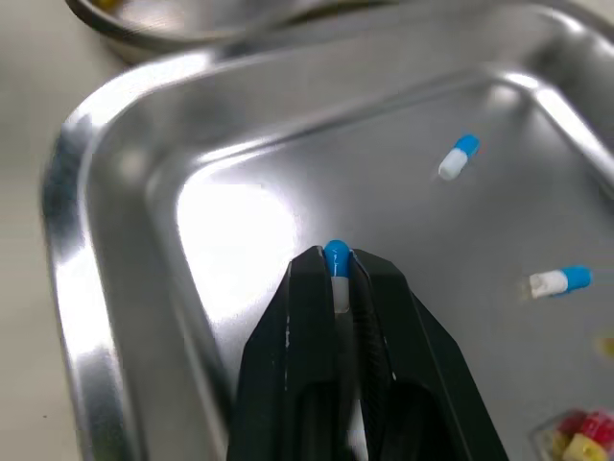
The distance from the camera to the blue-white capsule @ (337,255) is 10.5 cm.
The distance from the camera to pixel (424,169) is 14.5 cm.
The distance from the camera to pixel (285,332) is 6.7 cm.
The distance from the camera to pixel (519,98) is 15.9 cm.
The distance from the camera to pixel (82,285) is 9.1 cm.
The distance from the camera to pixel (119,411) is 8.2 cm.
